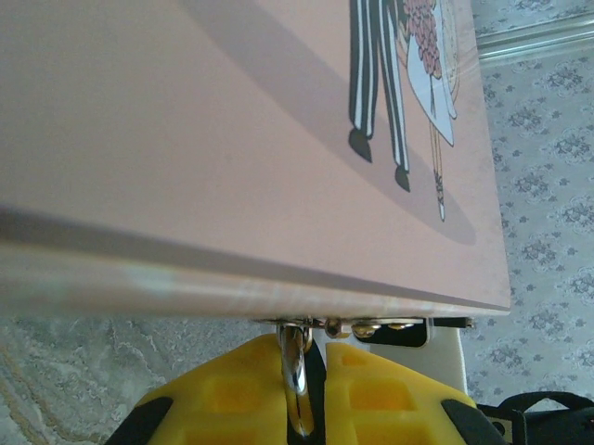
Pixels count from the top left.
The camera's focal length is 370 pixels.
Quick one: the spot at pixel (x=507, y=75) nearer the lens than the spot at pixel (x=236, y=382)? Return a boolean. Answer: False
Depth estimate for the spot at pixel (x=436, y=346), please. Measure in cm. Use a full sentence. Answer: The spot at pixel (x=436, y=346) is at a depth of 18.8 centimeters.
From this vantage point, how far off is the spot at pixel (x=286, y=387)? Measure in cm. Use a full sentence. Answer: From the viewpoint of this photo, the spot at pixel (x=286, y=387) is 6.6 centimeters away.
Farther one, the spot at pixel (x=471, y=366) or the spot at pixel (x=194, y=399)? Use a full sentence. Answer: Looking at the spot at pixel (x=471, y=366) and the spot at pixel (x=194, y=399), the one further back is the spot at pixel (x=471, y=366).
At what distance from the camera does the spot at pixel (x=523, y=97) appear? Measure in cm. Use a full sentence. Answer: The spot at pixel (x=523, y=97) is at a depth of 63.1 centimeters.
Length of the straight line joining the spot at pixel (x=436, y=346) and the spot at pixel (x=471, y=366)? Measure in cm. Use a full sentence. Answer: The segment joining the spot at pixel (x=436, y=346) and the spot at pixel (x=471, y=366) has a length of 53.1 centimeters.
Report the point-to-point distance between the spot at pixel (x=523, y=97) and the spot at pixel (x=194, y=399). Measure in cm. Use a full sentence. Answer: In the real scene, the spot at pixel (x=523, y=97) and the spot at pixel (x=194, y=399) are separated by 74.4 centimeters, point to point.
